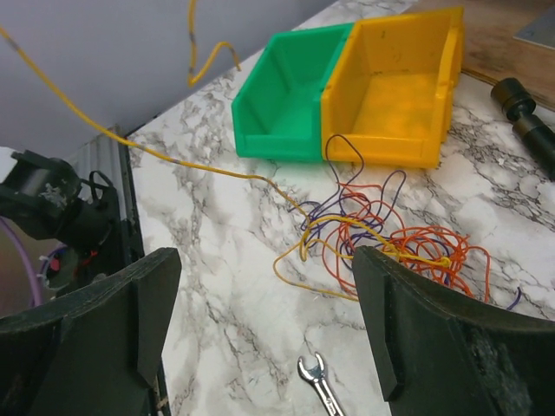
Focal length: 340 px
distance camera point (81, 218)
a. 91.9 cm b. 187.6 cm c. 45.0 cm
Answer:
c.
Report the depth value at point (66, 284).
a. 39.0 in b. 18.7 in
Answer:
b.
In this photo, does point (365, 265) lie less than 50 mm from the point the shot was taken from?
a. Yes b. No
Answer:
b.
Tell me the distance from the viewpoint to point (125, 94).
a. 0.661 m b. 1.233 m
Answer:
a.
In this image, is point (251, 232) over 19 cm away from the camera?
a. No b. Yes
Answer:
b.
